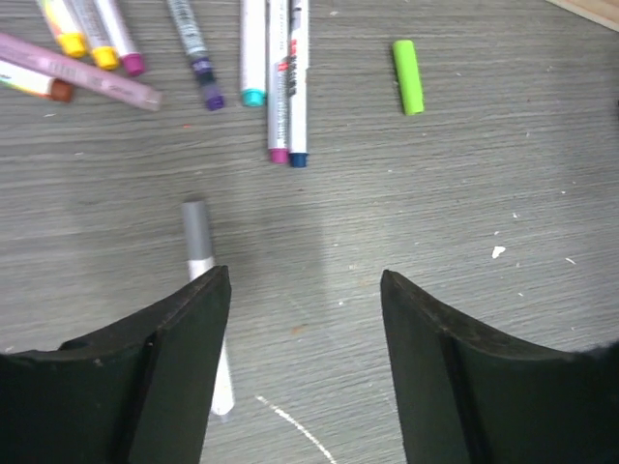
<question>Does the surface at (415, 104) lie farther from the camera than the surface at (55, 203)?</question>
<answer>yes</answer>
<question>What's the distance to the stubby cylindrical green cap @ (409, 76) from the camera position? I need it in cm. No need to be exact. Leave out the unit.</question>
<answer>22</answer>
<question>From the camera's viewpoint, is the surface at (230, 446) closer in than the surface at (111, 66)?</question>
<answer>no</answer>
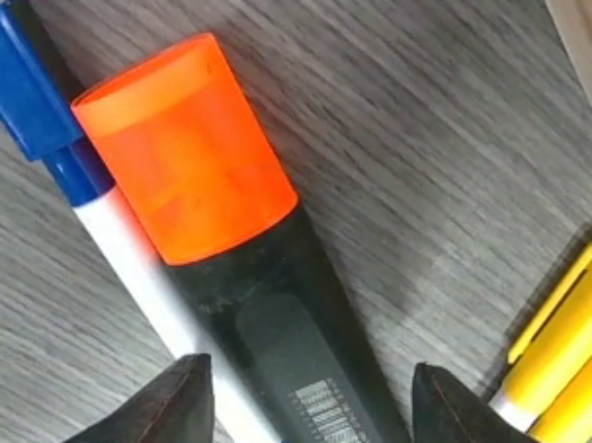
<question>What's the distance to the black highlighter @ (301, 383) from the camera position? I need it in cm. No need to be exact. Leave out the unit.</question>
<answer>15</answer>
